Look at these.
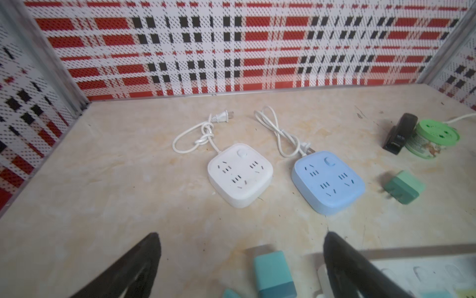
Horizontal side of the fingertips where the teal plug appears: right
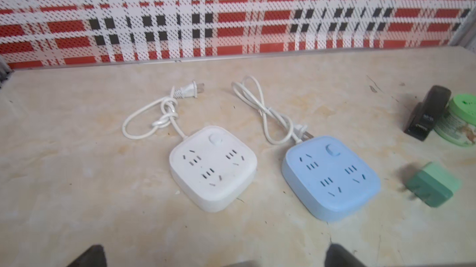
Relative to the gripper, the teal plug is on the right.
